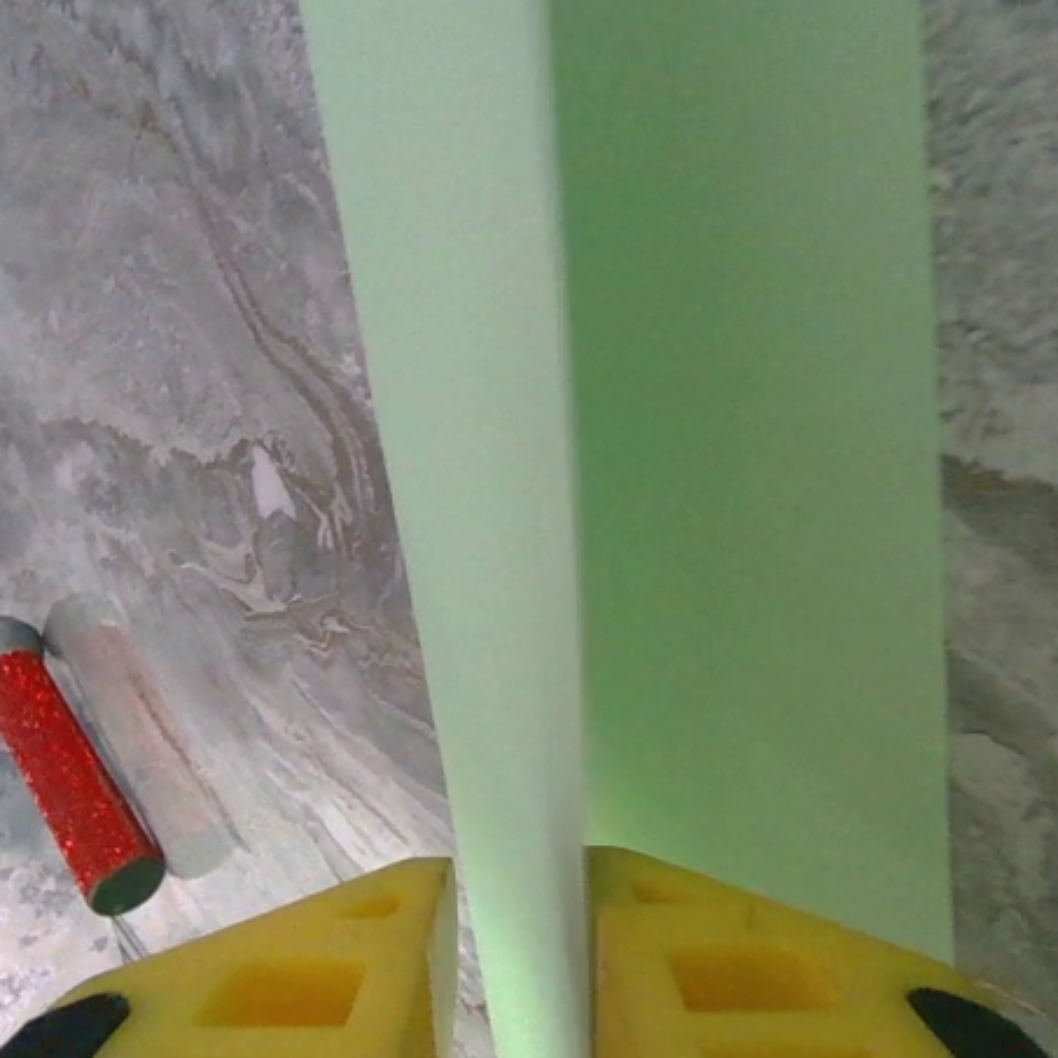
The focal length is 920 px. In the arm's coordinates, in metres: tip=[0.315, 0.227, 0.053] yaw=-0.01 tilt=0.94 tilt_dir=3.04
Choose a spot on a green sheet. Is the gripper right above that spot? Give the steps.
Green sheet: at (741, 293)
Where the gripper would land: (757, 764)
Gap right in the picture ≈ -0.007 m
Gap up in the picture ≈ 0.057 m
Picture right, in the arm's axes = (cos(yaw), sin(yaw)) = (cos(-0.01), sin(-0.01)) = (1.000, -0.010)
Picture up, in the arm's axes = (-sin(yaw), cos(yaw)) = (0.010, 1.000)
Move = gap right · picture right + gap up · picture up = -0.007 · (1.000, -0.010) + 0.057 · (0.010, 1.000) = (-0.006, 0.057) m
New position = tip + move = (0.315, 0.227) + (-0.006, 0.057) = (0.309, 0.284) m
Length of the move = √((-0.006)² + 0.057²) = 0.057 m
Lined up (within 0.02 m)? 0.057 ≥ 0.02, so no
